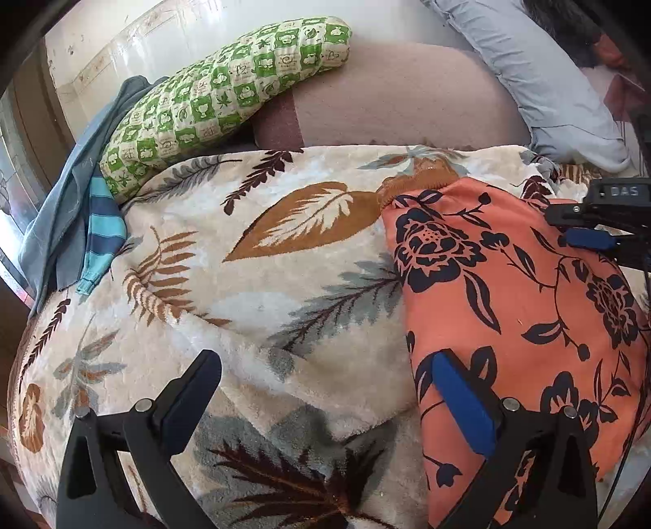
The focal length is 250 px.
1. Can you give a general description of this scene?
Soft furnishings are piled together, with a cream leaf-print blanket spread across the middle and an orange floral item on the right. Several pillows or cushions in green, pinkish brown and pale blue are lined up behind it. Black gripper jaws with blue parts reach in from the edges.
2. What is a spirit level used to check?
A spirit level is used to check whether a surface is perfectly horizontal or vertical.
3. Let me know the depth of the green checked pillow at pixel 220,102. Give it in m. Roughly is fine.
around 0.29 m
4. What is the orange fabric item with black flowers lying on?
It is lying on the cream blanket with the leaf pattern.
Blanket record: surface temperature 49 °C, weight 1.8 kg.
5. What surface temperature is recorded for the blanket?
The recorded surface temperature is 49 °C.
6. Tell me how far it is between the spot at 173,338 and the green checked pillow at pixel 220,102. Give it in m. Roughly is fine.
around 0.35 m
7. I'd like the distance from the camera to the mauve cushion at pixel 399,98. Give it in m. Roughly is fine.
around 0.33 m
